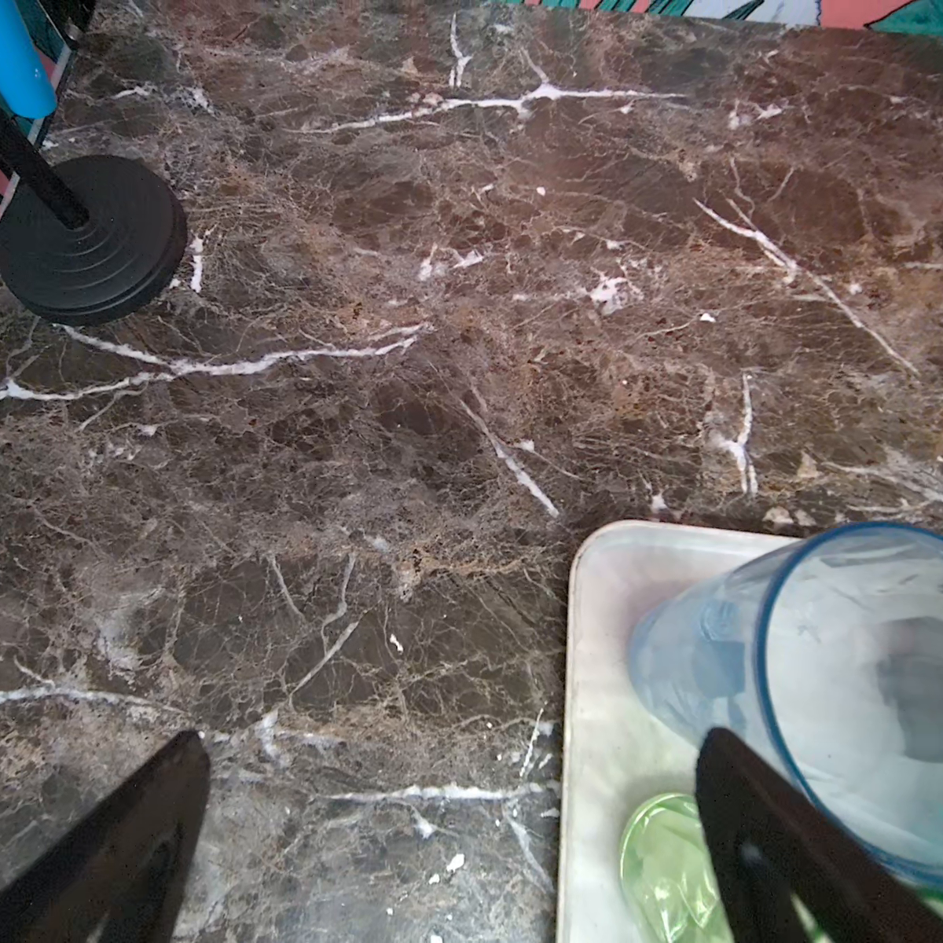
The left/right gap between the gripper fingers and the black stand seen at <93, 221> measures 21.8 centimetres left.
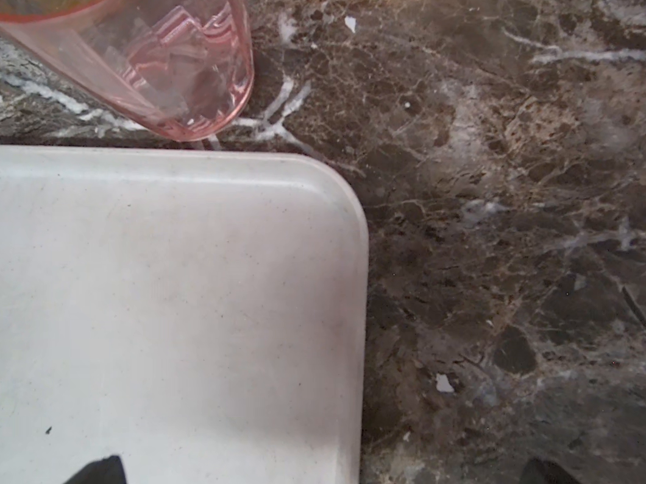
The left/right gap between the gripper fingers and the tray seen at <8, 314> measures 14.0 centimetres left.
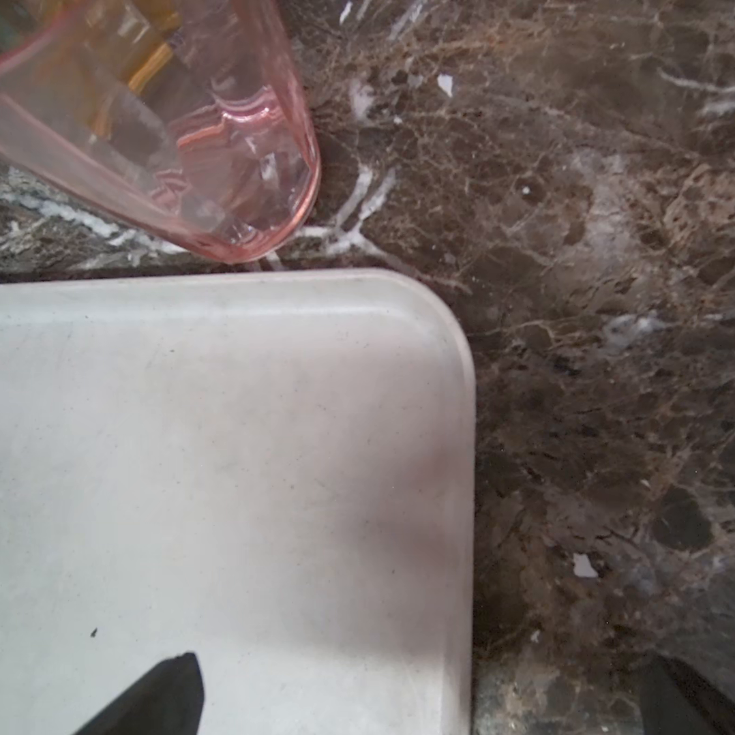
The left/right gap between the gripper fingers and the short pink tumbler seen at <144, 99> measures 5.6 centimetres left.
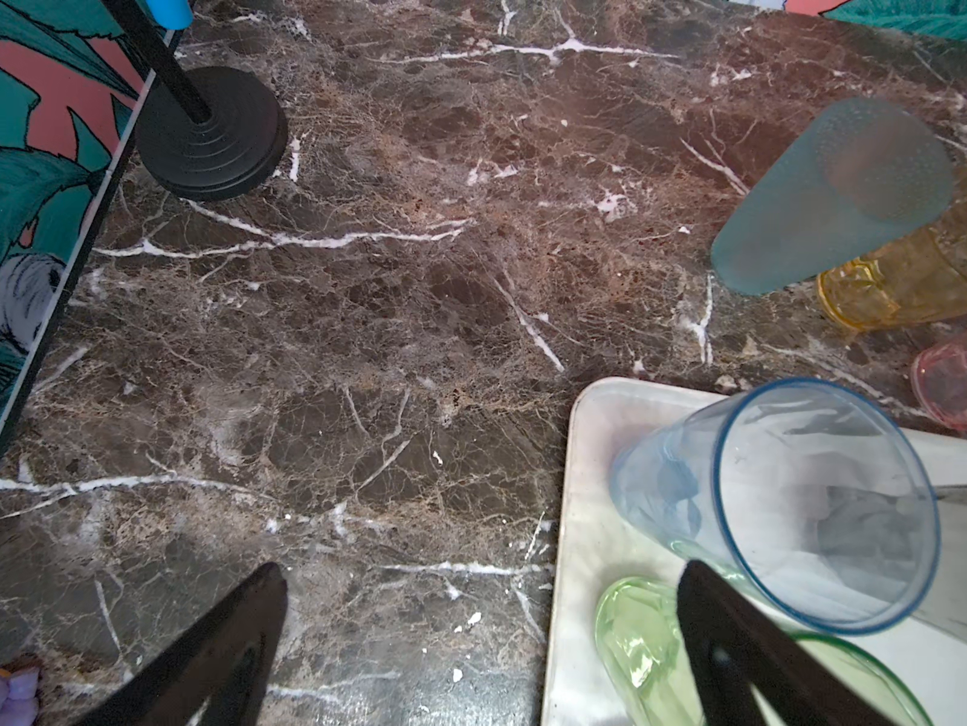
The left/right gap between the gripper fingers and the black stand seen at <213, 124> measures 20.7 centimetres left.
